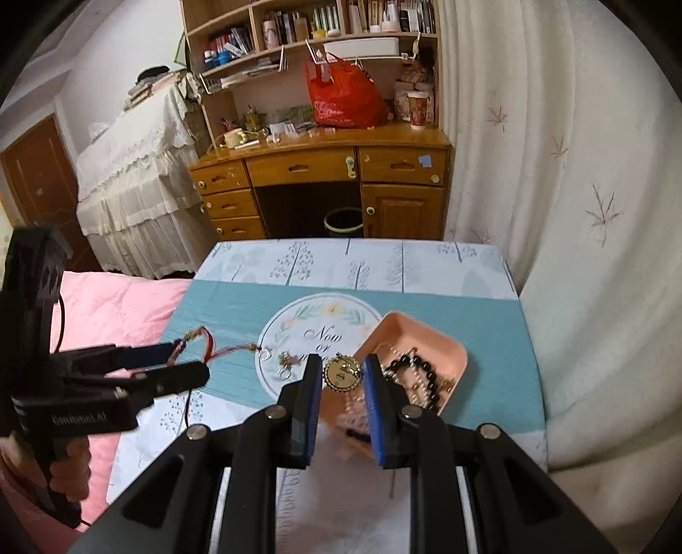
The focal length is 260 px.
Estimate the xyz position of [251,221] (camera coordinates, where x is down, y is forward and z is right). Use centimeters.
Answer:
(-36.5, 122.5, -45.9)

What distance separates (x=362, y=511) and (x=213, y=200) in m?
1.36

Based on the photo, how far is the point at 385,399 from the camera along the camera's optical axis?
0.283ft

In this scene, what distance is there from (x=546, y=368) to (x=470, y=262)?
0.25 meters

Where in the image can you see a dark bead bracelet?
(420, 370)

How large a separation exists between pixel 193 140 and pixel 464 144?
4.232 feet

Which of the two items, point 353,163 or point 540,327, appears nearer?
point 540,327

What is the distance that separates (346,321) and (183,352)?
0.30 metres

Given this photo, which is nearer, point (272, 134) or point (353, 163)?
point (353, 163)

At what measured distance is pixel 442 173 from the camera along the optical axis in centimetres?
85.9

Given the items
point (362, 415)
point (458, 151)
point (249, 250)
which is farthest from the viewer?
point (458, 151)

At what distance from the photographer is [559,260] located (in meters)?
0.26

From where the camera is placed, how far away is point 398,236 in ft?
3.68

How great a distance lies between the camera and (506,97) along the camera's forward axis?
356mm

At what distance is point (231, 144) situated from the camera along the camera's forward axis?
3.361 ft

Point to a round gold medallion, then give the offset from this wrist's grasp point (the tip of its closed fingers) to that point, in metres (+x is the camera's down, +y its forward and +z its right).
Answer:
(342, 372), offset (0.000, -0.012, -0.001)

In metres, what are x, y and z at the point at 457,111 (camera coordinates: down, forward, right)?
(-0.602, 0.647, 0.380)

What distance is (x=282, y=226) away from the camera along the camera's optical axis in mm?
1370

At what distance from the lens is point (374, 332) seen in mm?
338
